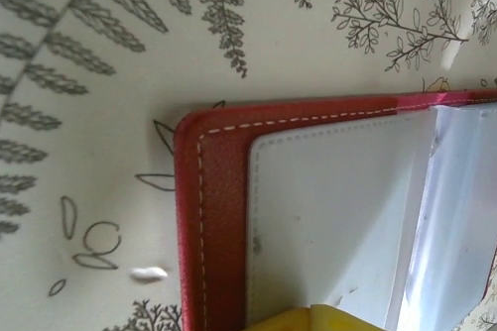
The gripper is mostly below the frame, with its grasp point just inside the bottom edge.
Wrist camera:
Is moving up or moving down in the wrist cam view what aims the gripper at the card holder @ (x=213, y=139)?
Direction: up.
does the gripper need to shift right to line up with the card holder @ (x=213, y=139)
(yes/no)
no
